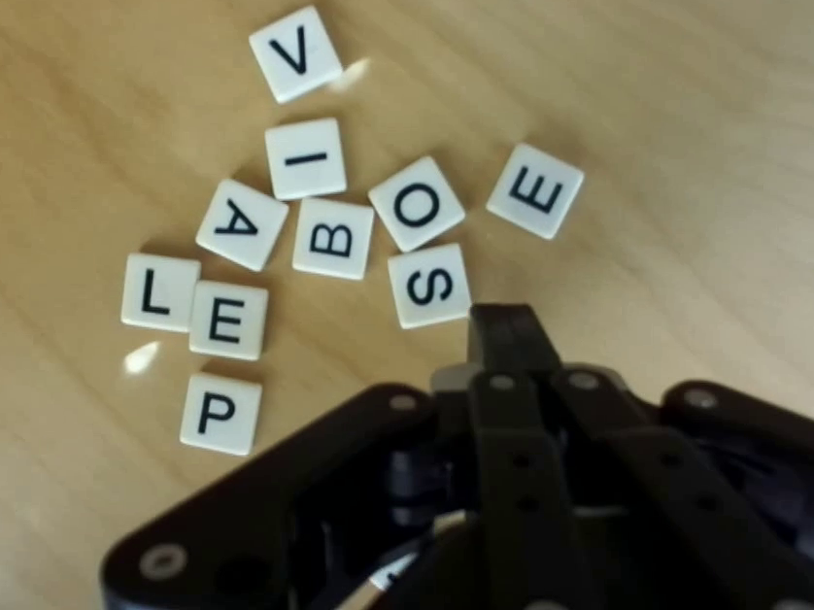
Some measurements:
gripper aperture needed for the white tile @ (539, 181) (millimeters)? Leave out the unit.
19

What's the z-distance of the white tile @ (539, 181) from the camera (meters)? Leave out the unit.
0.180

